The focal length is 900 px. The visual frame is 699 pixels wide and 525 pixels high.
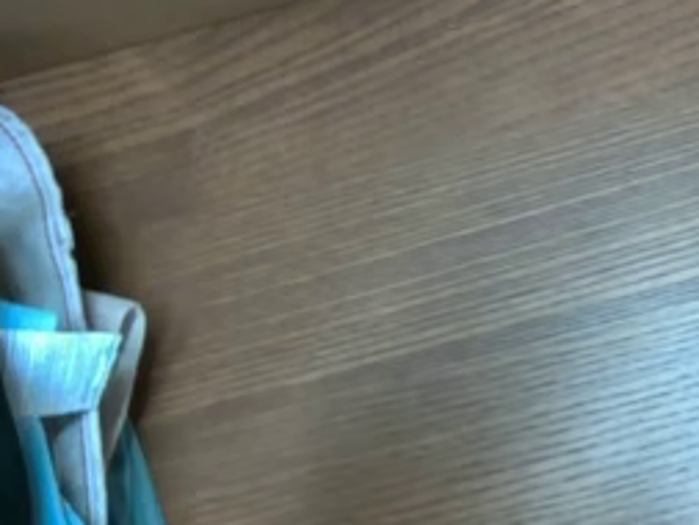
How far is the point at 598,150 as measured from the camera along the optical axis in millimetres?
369

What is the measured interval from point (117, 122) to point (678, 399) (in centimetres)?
26.7

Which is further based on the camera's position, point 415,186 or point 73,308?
point 415,186

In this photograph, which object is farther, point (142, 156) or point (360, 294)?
point (142, 156)

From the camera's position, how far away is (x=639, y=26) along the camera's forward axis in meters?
0.377

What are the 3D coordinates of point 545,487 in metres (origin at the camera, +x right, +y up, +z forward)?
(0.077, -0.089, 0.342)

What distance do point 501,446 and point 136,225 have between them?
181mm

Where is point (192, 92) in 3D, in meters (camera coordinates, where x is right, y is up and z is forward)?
(-0.064, 0.072, 0.419)

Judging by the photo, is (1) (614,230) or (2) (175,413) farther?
(2) (175,413)

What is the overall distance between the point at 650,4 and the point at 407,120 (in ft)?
0.381

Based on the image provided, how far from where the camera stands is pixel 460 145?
1.261ft

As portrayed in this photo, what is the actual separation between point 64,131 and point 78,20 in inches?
2.04

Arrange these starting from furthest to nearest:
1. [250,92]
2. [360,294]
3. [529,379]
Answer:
[250,92], [360,294], [529,379]

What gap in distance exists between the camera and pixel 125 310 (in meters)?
0.353

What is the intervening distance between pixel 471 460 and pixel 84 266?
183 mm

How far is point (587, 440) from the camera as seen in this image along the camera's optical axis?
1.124ft

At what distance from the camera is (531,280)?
1.192ft

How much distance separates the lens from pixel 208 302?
39.5cm

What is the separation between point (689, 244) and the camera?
350mm

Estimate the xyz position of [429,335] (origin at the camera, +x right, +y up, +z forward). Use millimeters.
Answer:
(34, -30, 369)

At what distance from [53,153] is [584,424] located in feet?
0.839

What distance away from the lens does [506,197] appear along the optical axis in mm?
374

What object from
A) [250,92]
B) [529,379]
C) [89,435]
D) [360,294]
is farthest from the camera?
[250,92]
